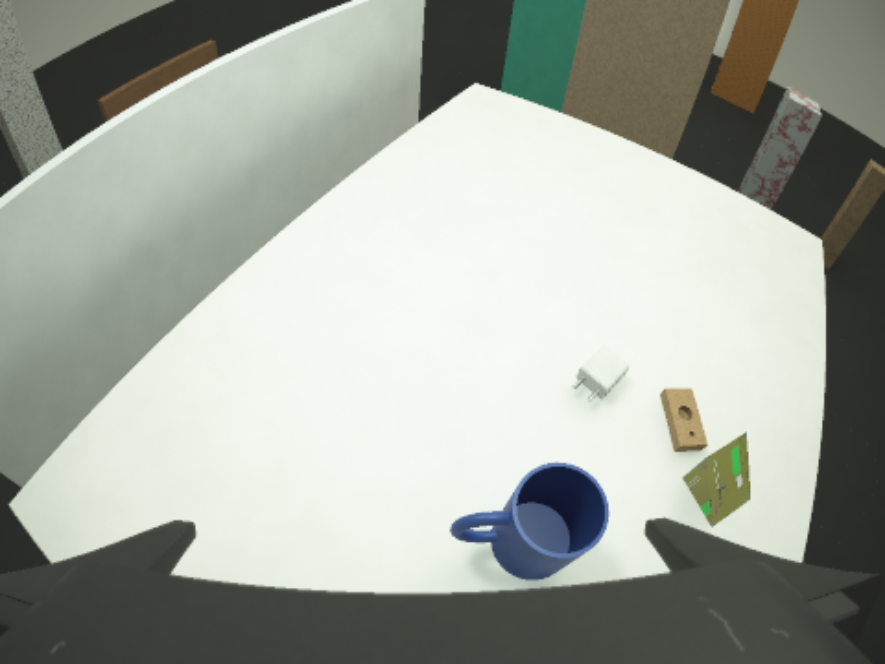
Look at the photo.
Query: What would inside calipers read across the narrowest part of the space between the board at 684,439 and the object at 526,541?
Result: 131 mm
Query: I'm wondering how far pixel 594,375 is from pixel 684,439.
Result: 107 mm
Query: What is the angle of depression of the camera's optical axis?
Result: 53°
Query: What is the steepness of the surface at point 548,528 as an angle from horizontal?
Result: 0°
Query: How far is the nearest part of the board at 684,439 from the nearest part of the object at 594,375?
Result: 42 mm
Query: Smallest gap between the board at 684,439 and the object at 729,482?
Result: 13 mm
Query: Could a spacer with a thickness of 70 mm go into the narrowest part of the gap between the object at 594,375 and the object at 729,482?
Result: Yes
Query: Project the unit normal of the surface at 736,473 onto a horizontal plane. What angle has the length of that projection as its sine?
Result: 39°
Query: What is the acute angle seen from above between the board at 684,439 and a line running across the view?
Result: 89°
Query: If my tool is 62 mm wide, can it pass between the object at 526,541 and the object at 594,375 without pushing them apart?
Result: Yes
